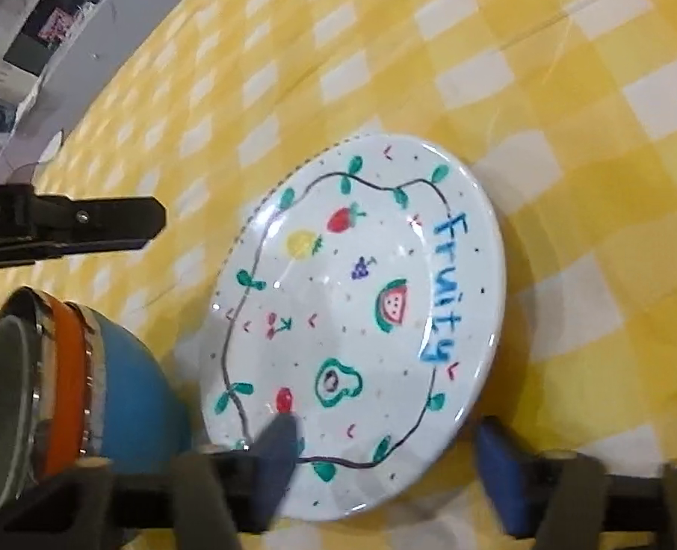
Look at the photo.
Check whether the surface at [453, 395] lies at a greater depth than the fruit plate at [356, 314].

Nope

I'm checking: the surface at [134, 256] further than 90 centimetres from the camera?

Nope

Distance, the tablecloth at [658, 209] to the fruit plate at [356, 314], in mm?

111 millimetres

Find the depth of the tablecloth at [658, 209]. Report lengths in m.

0.151 metres

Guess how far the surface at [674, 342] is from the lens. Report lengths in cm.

13.6 centimetres

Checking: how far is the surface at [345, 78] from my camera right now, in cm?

28.5 centimetres

